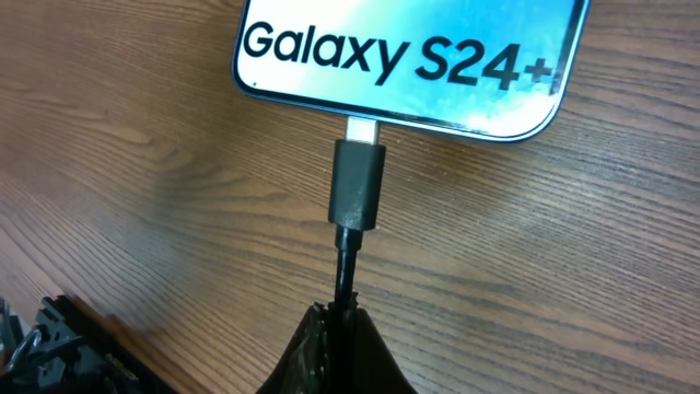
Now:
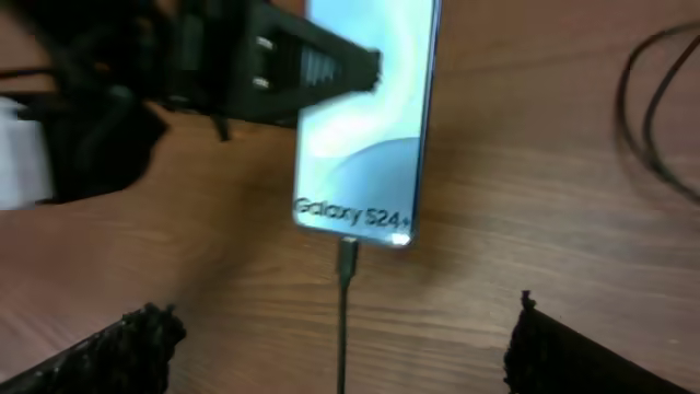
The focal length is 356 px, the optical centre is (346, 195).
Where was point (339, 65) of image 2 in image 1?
out of view
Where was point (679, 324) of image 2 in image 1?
out of view
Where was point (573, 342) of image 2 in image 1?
on the gripper
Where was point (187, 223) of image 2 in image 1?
[167, 121]
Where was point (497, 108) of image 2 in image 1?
out of view
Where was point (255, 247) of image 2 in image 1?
[255, 164]
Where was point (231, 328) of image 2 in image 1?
[220, 265]
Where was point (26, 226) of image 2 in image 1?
out of view
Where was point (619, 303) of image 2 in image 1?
out of view
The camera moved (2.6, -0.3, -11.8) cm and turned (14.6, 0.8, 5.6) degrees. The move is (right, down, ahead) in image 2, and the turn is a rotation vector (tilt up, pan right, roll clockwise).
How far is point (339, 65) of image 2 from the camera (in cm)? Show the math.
Match in image 1: out of view, so can't triangulate
Estimated depth ≈ 19.1 cm
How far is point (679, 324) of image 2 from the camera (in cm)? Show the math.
Match in image 1: out of view, so can't triangulate
Estimated depth ≈ 25.3 cm
